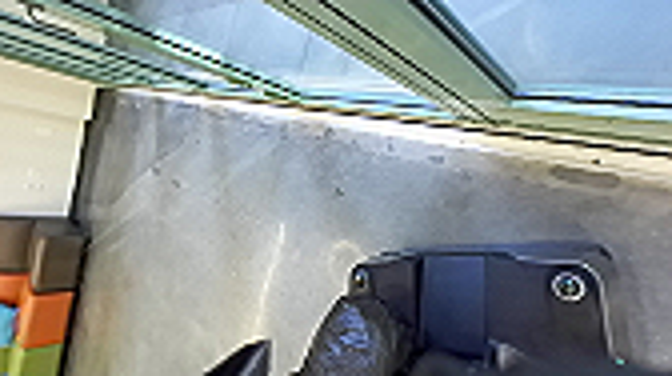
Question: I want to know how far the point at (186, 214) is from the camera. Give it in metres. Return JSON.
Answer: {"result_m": 2.353}

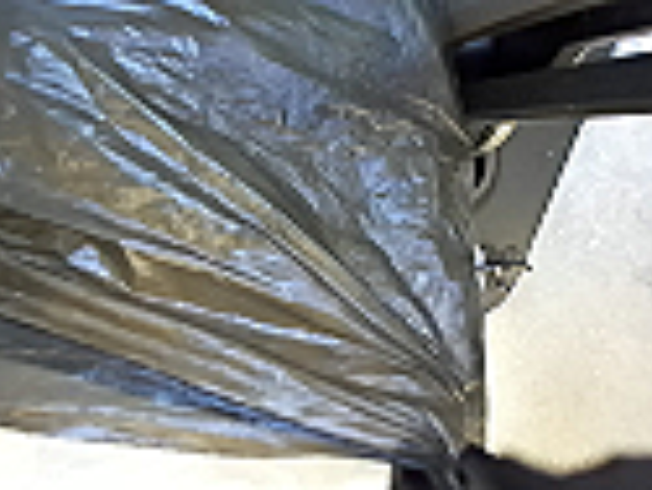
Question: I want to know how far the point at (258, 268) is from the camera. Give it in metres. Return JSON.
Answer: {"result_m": 0.125}

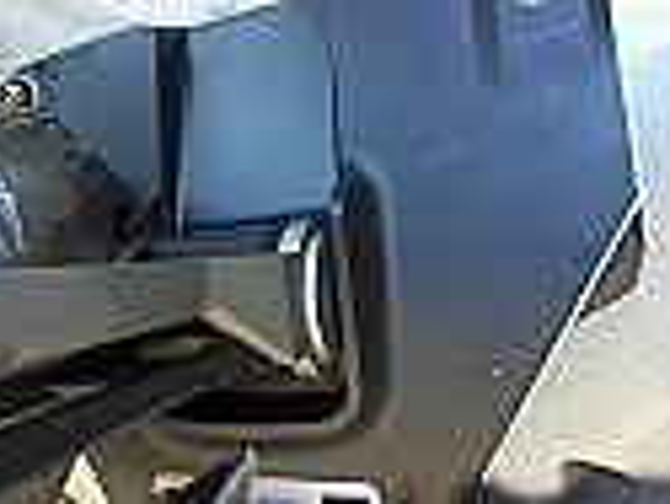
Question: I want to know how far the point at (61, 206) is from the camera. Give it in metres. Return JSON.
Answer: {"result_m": 0.335}

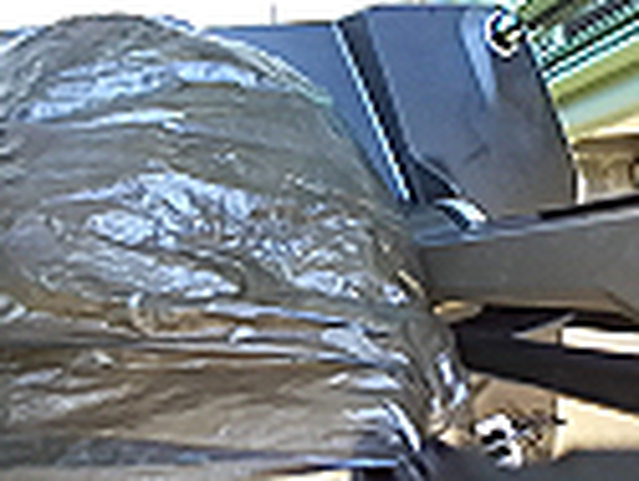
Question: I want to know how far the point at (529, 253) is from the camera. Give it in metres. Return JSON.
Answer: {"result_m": 0.199}

